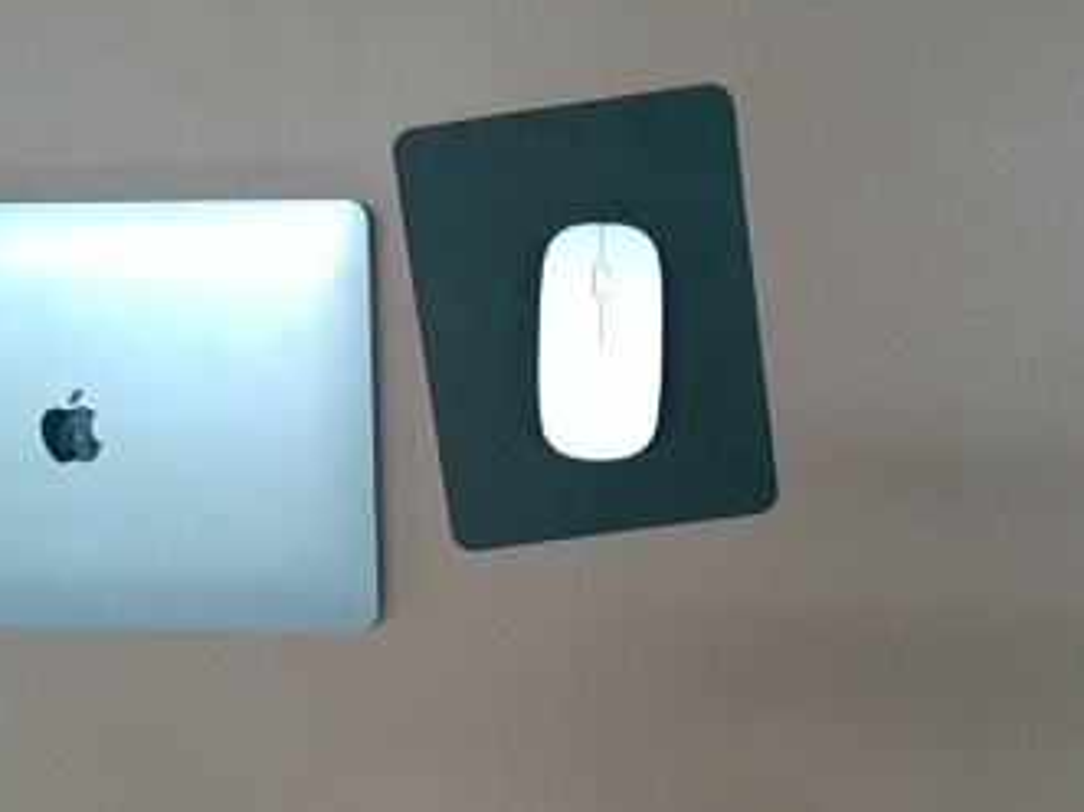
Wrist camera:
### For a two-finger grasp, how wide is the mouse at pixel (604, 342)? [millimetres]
About 59 millimetres.

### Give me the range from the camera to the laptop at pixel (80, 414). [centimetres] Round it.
About 63 centimetres.

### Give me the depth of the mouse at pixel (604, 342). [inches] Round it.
About 24 inches.

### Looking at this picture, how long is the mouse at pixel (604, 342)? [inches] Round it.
About 4 inches.

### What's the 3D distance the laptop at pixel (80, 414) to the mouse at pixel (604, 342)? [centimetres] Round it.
About 26 centimetres.

